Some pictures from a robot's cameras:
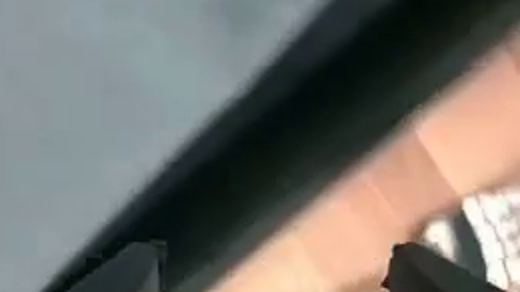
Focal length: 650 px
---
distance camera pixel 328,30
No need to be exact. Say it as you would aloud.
one hundred sixty-eight millimetres
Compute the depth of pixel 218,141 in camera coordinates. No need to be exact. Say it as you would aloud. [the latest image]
one hundred seventy millimetres
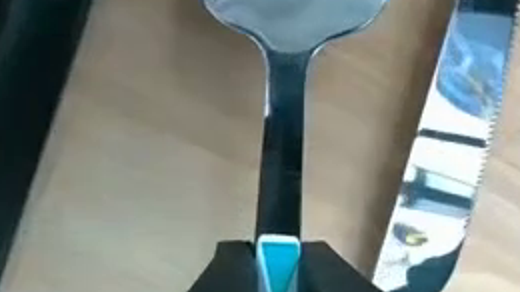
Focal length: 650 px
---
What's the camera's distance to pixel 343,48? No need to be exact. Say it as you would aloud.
one hundred fourteen millimetres
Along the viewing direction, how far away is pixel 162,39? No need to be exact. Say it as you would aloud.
one hundred three millimetres
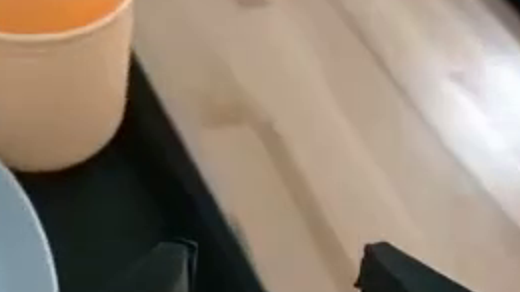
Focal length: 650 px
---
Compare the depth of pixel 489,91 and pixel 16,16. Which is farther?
pixel 489,91
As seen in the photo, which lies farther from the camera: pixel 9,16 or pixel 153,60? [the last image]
pixel 153,60
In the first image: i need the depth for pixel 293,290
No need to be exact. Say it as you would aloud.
one hundred eighty-seven millimetres
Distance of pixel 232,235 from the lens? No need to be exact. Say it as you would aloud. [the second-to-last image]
one hundred eighteen millimetres
